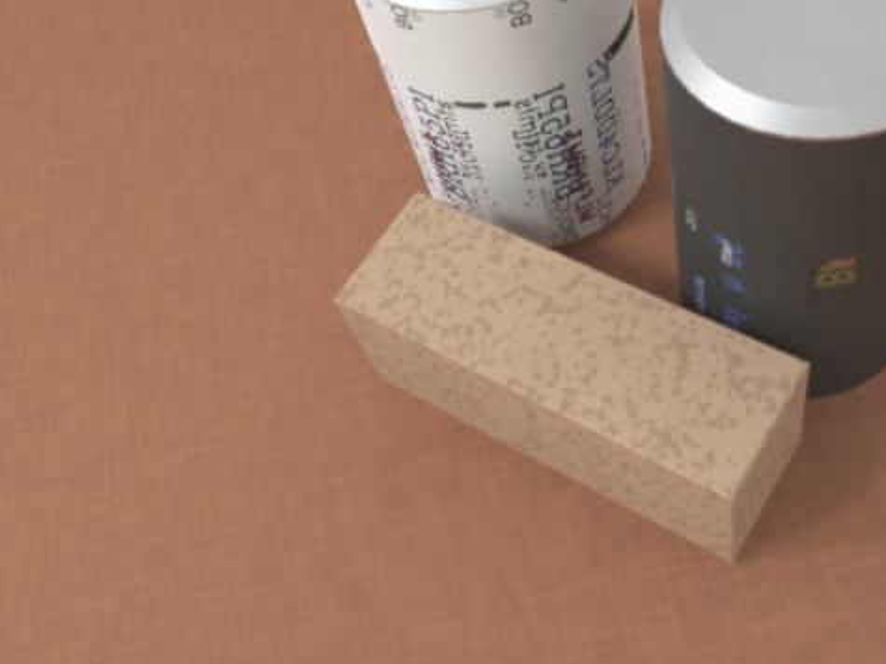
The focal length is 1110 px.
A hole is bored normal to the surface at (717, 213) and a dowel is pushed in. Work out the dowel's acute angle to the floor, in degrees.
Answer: 0
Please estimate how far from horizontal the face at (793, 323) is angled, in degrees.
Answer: 90
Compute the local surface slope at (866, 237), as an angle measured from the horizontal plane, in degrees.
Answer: 90
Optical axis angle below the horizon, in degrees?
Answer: 57
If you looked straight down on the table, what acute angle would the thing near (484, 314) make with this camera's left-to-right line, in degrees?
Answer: 35
